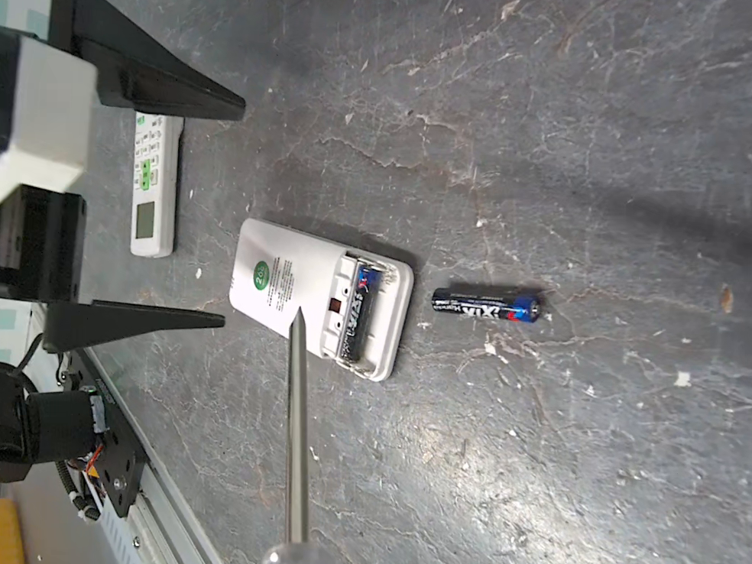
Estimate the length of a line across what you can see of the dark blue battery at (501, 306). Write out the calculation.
Physical size: about 4.2 cm
Opposite edges: (432, 301), (540, 309)
Size in pixels = sqrt((540 - 432)^2 + (309 - 301)^2) = 108 px
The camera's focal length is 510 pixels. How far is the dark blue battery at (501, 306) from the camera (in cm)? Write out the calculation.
Depth = focal length * physical size / size in pixels = 510 * 4.2 / 108 = 19.8 cm
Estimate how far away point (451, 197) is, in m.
0.22
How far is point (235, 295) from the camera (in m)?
0.32
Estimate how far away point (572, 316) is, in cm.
18.3
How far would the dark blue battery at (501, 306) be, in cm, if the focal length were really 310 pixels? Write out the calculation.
Depth = focal length * physical size / size in pixels = 310 * 4.2 / 108 = 12.1 cm
